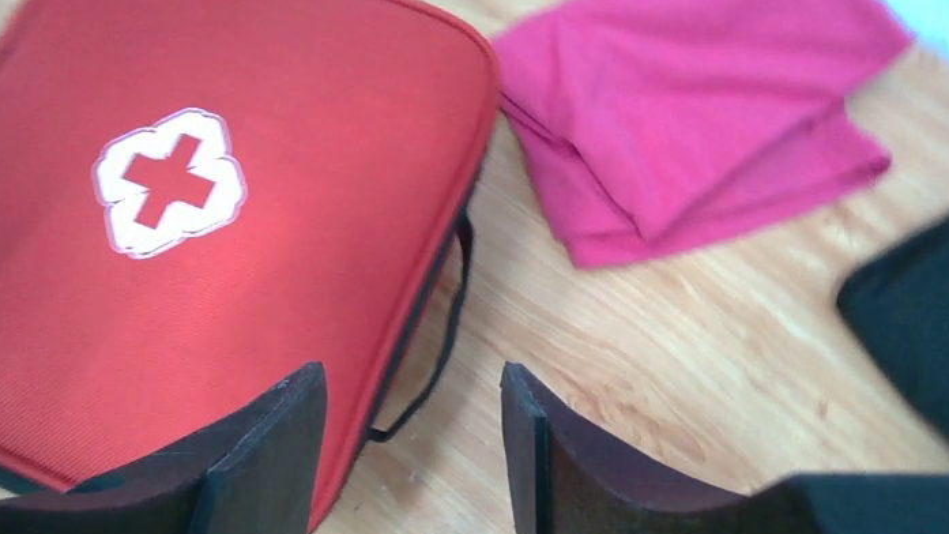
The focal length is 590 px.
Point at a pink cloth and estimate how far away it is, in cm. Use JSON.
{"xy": [680, 78], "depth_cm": 34.8}
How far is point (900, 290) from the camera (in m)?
0.328
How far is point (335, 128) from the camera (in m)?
0.243
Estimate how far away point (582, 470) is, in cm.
7.9
